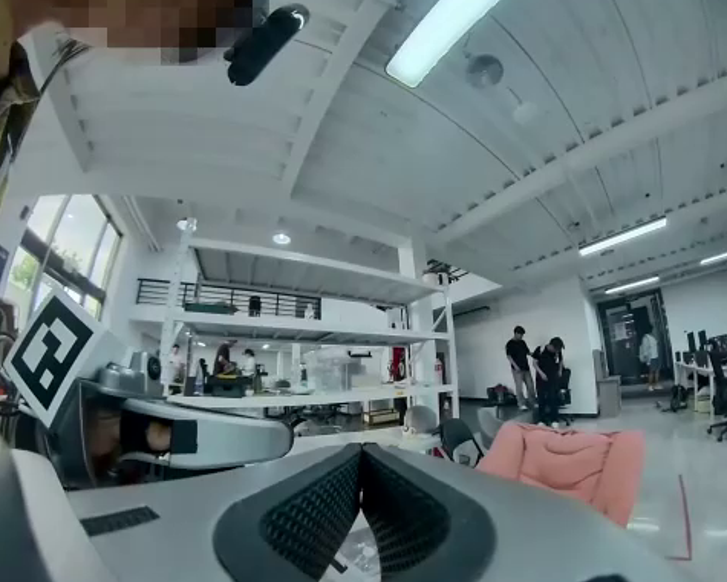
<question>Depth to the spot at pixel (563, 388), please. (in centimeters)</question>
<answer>317.2 cm.</answer>
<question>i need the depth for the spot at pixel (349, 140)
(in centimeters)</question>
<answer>178.7 cm.</answer>
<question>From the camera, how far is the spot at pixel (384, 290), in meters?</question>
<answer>1.978 m.</answer>
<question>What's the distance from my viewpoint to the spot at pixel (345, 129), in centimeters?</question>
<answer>169.0 cm.</answer>
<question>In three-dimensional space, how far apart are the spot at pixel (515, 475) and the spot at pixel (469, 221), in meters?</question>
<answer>2.533 m.</answer>
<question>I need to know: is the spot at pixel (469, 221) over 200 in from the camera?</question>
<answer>No.</answer>
